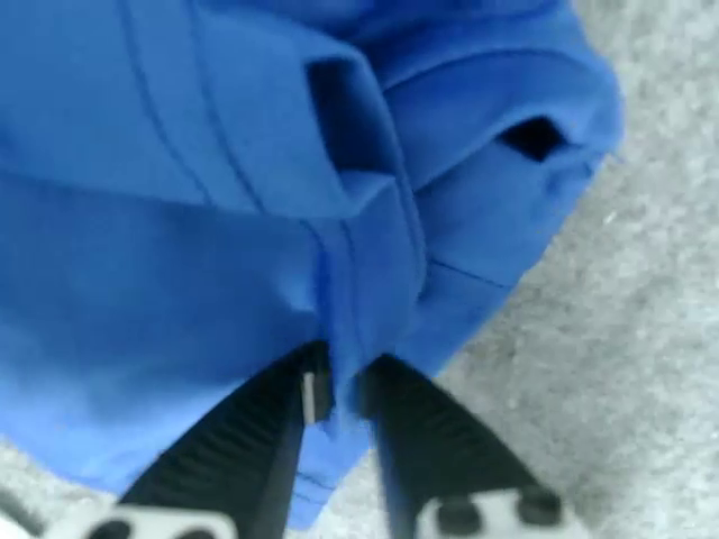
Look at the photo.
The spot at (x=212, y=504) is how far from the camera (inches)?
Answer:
The camera is 3.1 in from the spot at (x=212, y=504).
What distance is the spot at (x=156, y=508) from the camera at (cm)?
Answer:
Its depth is about 7.9 cm.
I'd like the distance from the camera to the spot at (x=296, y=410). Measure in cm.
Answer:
It's 11.0 cm away.
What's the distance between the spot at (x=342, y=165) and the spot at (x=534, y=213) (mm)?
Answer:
roughly 48 mm
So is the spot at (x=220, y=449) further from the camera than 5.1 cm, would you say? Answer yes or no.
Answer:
yes
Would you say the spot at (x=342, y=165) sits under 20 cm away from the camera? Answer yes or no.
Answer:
yes
